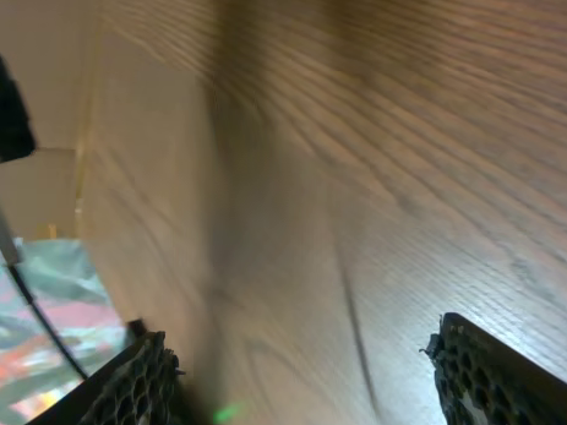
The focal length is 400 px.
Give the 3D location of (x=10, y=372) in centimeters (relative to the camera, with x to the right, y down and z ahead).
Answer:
(-66.6, 39.2, 96.9)

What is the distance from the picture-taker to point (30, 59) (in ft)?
2.23

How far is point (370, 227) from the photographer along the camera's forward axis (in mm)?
290

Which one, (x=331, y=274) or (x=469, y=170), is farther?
(x=331, y=274)

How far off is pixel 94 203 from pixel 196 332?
1.329 feet

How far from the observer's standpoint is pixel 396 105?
0.27 m

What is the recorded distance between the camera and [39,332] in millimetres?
965

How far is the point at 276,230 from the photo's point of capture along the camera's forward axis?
0.37m

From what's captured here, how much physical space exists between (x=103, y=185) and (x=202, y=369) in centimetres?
40.4

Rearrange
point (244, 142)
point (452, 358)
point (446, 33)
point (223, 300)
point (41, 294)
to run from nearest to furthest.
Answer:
point (452, 358), point (446, 33), point (244, 142), point (223, 300), point (41, 294)

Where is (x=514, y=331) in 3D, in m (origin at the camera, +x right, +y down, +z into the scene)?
(0.130, 0.067, 0.220)

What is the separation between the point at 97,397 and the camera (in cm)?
6.6

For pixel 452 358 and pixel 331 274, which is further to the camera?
pixel 331 274

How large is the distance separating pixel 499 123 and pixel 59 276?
96.5cm

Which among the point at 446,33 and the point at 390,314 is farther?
the point at 390,314

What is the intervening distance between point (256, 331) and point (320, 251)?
12.7 cm

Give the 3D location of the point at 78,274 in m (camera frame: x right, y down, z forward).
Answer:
(-0.487, 0.149, 0.948)

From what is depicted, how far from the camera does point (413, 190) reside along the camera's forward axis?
26.2cm

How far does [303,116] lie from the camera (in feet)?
1.10

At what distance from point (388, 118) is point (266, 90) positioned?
5.46 inches

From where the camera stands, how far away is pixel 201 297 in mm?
480

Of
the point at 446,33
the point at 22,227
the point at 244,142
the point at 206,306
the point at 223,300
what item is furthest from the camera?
the point at 22,227

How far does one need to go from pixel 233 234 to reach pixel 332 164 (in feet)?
0.51
